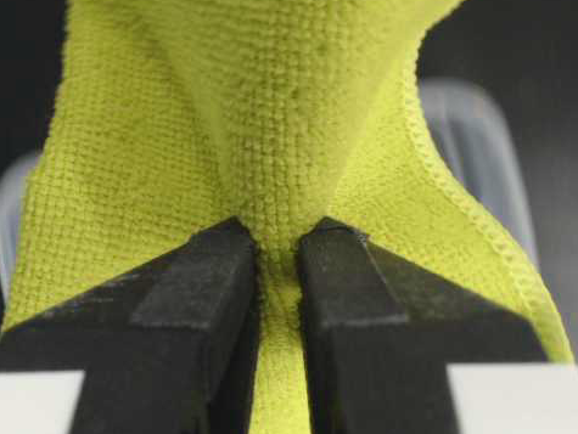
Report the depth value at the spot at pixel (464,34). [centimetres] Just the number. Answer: 34.0
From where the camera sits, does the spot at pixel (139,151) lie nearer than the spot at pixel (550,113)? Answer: yes
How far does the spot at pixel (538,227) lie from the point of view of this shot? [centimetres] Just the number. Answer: 35.7
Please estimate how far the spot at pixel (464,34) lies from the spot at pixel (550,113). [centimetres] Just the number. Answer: 5.3
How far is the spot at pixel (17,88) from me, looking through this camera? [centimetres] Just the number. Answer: 34.1
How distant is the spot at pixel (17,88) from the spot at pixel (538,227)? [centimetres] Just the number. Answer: 24.4
